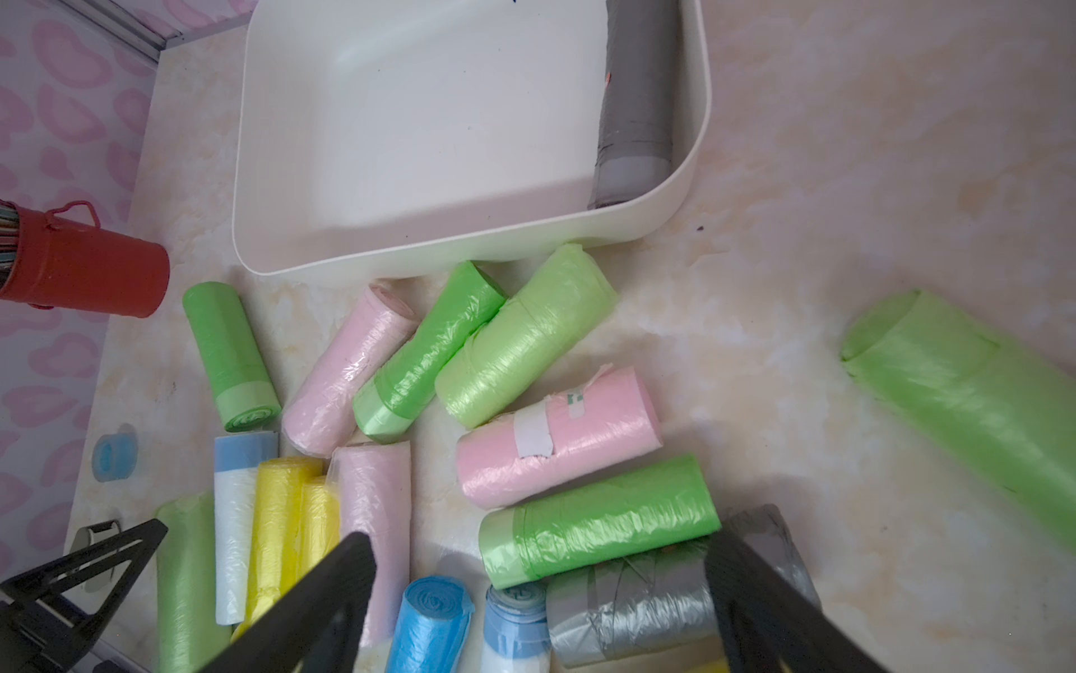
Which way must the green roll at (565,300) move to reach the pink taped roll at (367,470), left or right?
left
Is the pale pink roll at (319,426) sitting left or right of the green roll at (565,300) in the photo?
left
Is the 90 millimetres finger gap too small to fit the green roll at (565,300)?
No.
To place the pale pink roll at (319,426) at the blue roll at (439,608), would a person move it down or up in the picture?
down
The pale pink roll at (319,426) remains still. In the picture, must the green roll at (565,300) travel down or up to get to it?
down
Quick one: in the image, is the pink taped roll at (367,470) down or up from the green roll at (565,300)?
down
